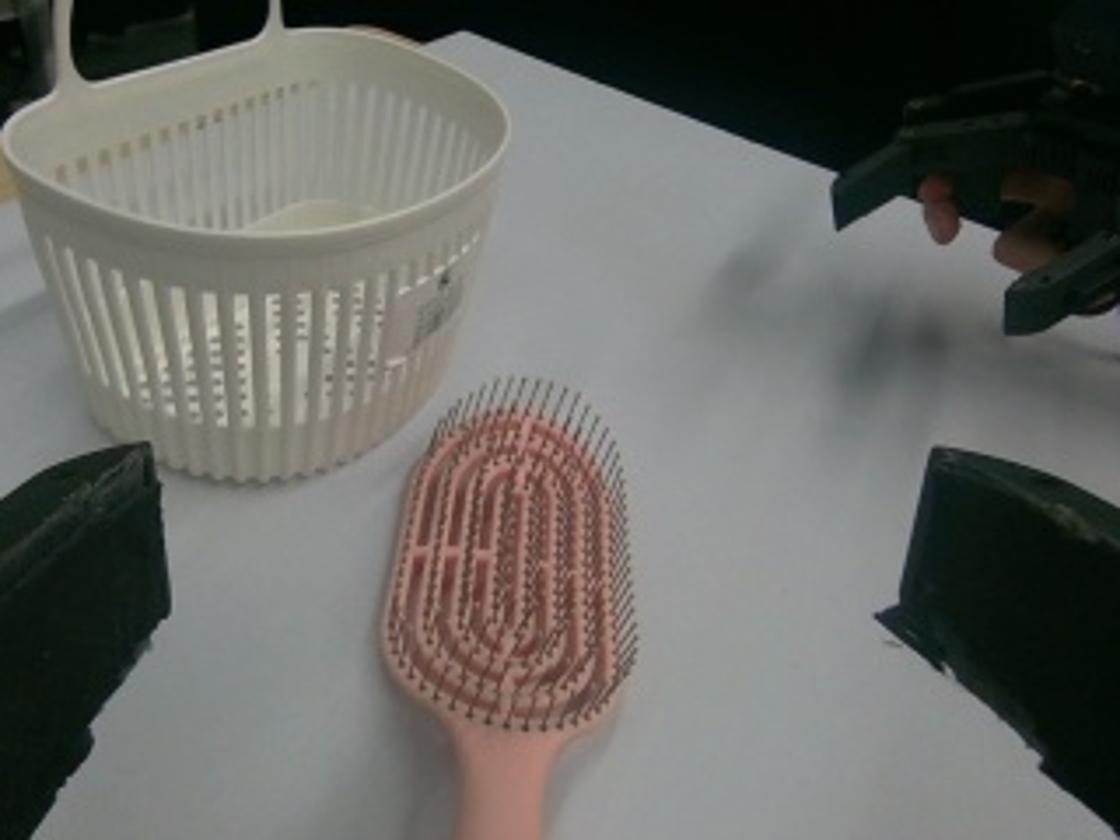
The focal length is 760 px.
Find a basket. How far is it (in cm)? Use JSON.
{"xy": [257, 183], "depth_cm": 30.8}
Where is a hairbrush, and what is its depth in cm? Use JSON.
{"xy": [509, 621], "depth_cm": 22.5}
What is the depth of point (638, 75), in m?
0.704
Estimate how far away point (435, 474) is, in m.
0.268
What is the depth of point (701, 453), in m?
0.314
